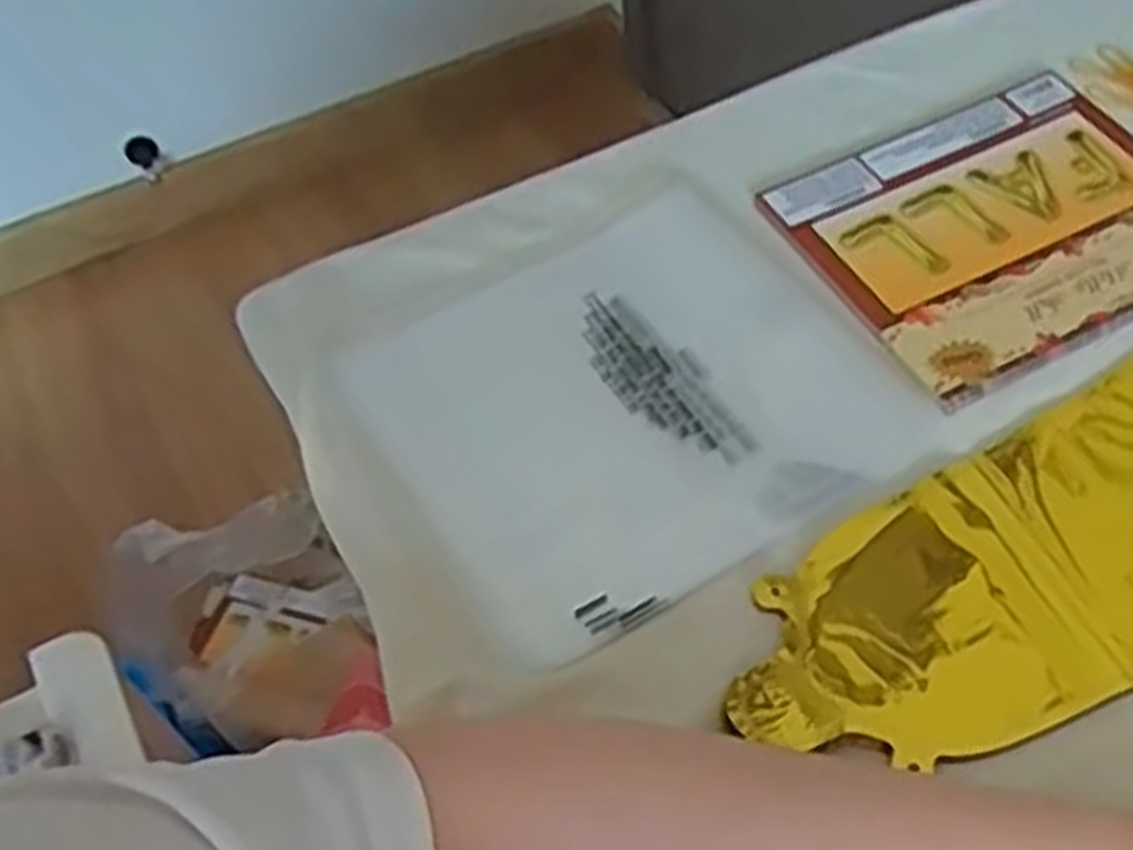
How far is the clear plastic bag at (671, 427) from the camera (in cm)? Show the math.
Opposite edges: (437, 548), (849, 325)
Real size ~ 21.0 cm
Size in the image = sqrt((849 - 437)**2 + (548 - 325)**2) = 468 px
Focal length ~ 1190 px
Depth = focal length * real size / size in the image = 1190 * 21.0 / 468 = 53.4 cm
